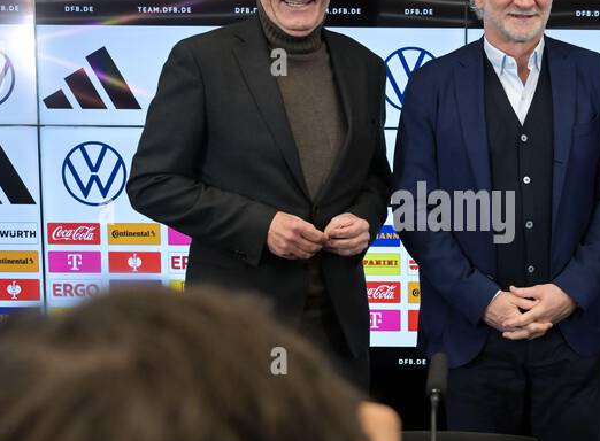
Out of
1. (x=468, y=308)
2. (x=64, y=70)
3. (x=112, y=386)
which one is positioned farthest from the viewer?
(x=64, y=70)

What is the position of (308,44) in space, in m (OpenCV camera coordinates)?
(0.03, -0.48, 3.00)

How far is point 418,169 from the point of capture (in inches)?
115

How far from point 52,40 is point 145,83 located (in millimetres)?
319

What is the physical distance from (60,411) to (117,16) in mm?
3145

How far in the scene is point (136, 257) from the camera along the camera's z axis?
3685 millimetres

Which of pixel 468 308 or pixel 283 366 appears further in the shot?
pixel 468 308

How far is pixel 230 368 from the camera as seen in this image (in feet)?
2.15

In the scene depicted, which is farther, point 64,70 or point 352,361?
point 64,70

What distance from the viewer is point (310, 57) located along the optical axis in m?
3.01

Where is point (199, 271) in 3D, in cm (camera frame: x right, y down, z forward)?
(-26, 14, 294)

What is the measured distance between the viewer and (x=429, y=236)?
2.85 meters

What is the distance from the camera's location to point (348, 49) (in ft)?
9.94

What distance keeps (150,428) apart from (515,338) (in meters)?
2.31

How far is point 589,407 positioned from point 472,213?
2.04 feet

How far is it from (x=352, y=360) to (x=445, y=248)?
397 millimetres

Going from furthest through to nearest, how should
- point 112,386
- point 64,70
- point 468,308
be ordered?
1. point 64,70
2. point 468,308
3. point 112,386

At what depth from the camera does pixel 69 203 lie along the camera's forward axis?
3.70m

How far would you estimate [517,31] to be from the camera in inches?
116

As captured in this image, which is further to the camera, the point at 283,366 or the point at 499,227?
the point at 499,227

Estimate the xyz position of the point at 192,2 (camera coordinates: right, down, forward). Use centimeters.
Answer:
(-33, -69, 361)

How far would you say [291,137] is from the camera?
2.90 metres

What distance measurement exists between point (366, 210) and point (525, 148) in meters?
0.46
